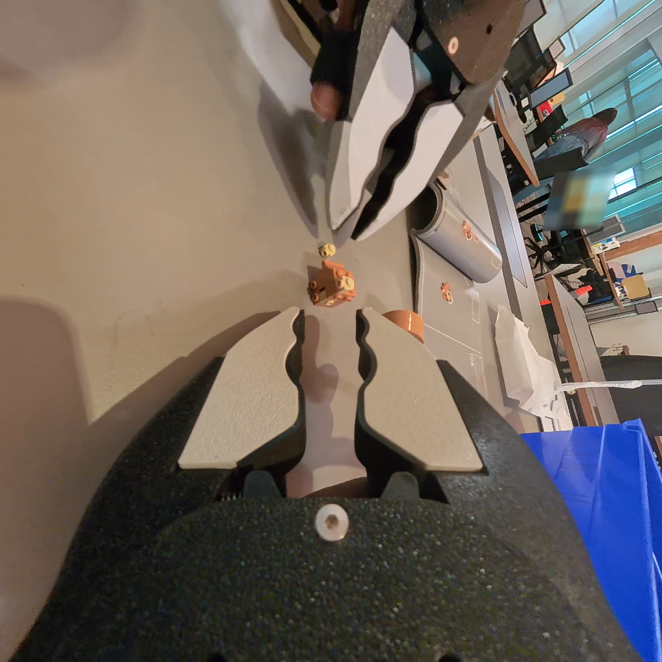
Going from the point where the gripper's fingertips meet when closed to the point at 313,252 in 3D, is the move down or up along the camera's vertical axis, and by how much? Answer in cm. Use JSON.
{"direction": "up", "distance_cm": 4.3}

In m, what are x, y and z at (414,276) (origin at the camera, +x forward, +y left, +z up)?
(0.265, -0.080, 0.052)

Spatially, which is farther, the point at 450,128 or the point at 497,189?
the point at 497,189

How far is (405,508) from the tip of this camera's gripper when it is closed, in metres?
0.102

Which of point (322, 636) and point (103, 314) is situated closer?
point (322, 636)

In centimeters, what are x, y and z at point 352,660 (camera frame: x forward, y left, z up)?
(3.6, -0.3, -4.3)

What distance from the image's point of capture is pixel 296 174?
0.637 feet

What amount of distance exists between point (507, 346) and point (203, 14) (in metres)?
0.402

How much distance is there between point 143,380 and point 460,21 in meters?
0.218

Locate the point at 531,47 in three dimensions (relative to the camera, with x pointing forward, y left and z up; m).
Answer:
(3.006, -2.166, 3.065)

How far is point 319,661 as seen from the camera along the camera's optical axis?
36mm

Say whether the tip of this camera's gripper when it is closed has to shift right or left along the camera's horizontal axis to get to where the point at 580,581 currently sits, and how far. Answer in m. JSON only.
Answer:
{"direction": "right", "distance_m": 0.042}

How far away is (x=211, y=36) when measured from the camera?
0.577ft

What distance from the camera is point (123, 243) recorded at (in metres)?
0.115

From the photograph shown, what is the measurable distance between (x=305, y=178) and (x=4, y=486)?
20.9 cm

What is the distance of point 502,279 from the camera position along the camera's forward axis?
1.451 feet

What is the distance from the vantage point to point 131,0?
0.146 meters

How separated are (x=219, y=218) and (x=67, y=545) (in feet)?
0.464

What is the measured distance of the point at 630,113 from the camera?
15.182ft

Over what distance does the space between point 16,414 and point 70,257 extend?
0.183 ft

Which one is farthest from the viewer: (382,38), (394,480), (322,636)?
(382,38)

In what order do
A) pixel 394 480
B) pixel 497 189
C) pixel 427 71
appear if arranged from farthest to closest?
1. pixel 497 189
2. pixel 427 71
3. pixel 394 480

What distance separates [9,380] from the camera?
86 millimetres

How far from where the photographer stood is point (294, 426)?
0.233 ft

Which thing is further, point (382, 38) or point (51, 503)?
point (382, 38)

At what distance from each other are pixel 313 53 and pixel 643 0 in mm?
8043

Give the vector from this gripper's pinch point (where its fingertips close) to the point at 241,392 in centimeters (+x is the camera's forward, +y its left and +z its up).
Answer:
(-6.3, 2.6, -2.7)
